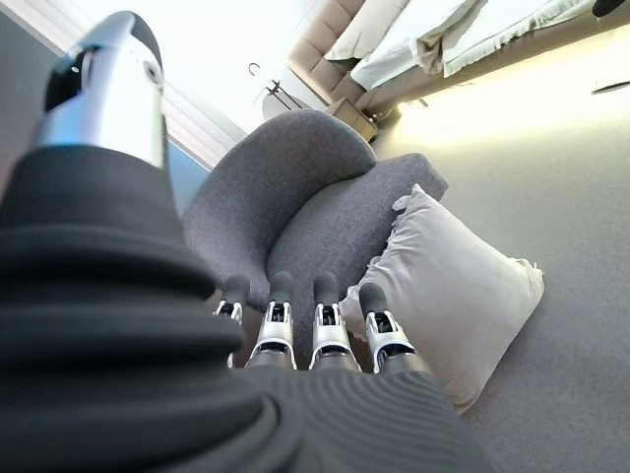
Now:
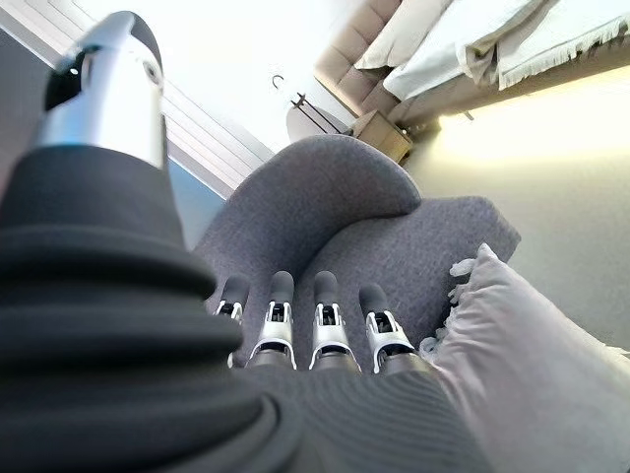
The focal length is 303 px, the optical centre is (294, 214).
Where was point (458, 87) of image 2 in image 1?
[413, 76]
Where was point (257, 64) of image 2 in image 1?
[234, 52]
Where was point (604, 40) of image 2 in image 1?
[520, 34]
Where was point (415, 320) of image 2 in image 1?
[367, 243]
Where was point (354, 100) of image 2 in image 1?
[325, 88]
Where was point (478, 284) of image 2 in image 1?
[410, 210]
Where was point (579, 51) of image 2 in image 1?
[502, 43]
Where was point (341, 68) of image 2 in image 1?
[312, 59]
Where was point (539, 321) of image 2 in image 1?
[450, 232]
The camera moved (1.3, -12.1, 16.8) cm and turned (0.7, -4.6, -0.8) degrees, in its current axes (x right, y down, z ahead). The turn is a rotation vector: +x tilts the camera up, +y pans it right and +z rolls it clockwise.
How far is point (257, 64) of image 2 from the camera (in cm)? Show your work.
In image 1: (234, 52)
Lens distortion: small
Without the rotation = (234, 52) rotated by (-0.7, 4.6, 0.8) degrees = (261, 58)
Parallax in y = 58 − 64 = -6 px, too small to triangulate
Depth by eye ≈ 205.8 cm
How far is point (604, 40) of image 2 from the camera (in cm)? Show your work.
In image 1: (520, 34)
Lens distortion: too large to triangulate
Depth by eye ≈ 85.8 cm
